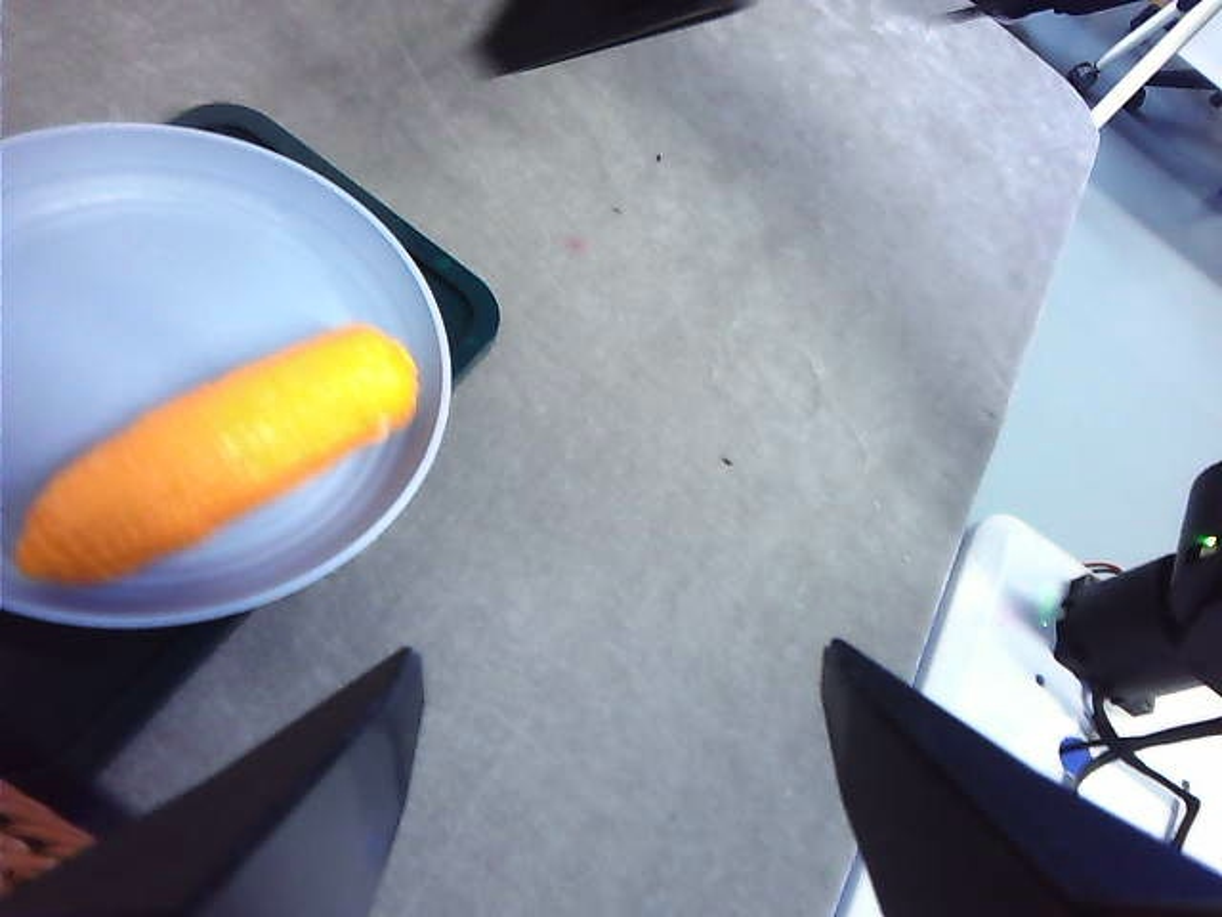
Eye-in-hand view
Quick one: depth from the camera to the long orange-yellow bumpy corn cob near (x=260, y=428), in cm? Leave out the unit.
30.1

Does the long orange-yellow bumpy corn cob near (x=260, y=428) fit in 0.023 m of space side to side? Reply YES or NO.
NO

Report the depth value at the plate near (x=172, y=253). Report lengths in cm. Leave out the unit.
34.8

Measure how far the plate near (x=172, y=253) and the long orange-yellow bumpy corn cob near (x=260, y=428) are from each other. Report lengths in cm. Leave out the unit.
10.2

